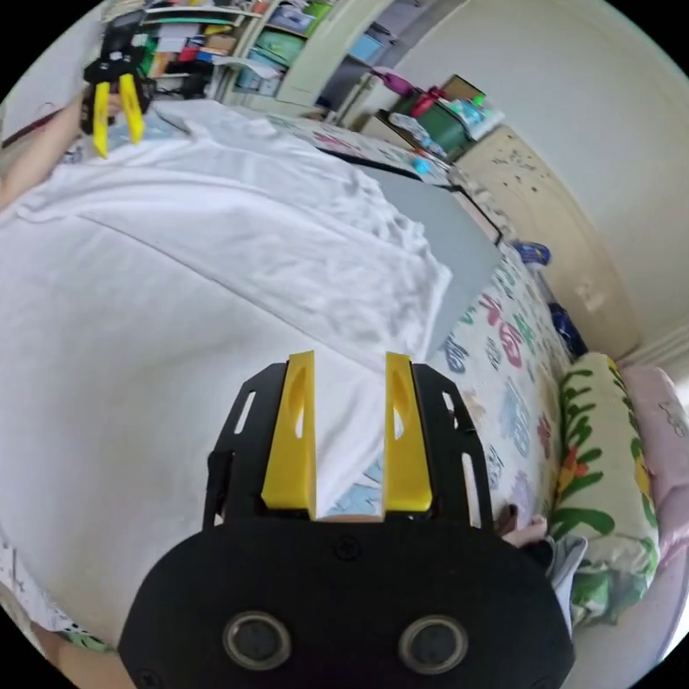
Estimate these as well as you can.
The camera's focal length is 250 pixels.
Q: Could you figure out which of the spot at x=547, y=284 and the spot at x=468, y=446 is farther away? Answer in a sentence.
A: I think the spot at x=547, y=284.
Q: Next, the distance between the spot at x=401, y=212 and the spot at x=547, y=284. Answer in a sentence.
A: The distance is about 179.4 cm.
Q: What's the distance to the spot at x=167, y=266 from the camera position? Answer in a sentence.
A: It's about 20.9 cm away.
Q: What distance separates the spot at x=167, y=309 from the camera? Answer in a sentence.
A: The camera is 19.5 cm from the spot at x=167, y=309.
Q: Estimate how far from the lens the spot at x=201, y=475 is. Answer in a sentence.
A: I'd say 15.6 cm.
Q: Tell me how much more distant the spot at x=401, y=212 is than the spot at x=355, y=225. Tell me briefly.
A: Looks like 16.4 cm.
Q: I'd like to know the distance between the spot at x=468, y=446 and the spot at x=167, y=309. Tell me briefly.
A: About 24.9 cm.
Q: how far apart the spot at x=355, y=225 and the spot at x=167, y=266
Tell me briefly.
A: 31.2 cm
